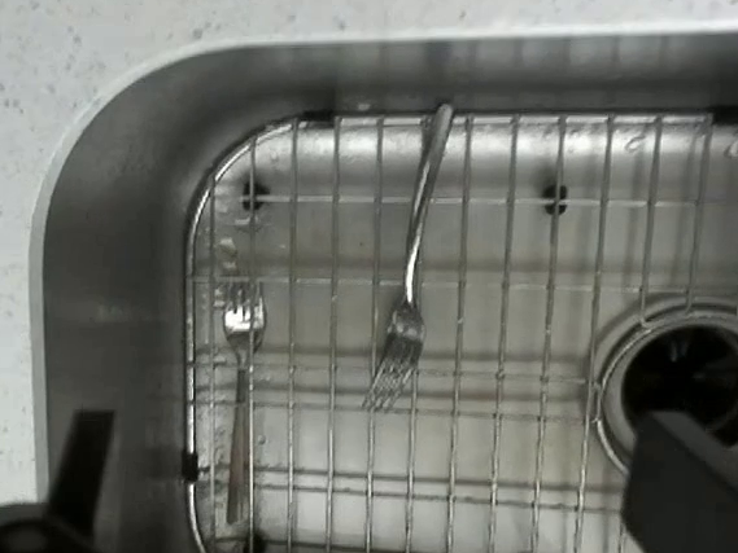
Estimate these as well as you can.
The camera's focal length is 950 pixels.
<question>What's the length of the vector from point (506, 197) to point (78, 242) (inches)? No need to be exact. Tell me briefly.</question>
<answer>The 3D distance between point (506, 197) and point (78, 242) comes to 11 inches.</answer>
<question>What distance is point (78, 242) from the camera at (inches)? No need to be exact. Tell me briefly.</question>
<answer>Point (78, 242) is at a depth of 18 inches.</answer>
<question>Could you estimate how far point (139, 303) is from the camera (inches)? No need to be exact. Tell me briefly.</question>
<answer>Point (139, 303) has a depth from the camera of 23 inches.</answer>
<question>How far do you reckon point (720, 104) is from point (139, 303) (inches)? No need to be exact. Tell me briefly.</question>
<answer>A string stretched from point (720, 104) to point (139, 303) would measure 14 inches.</answer>
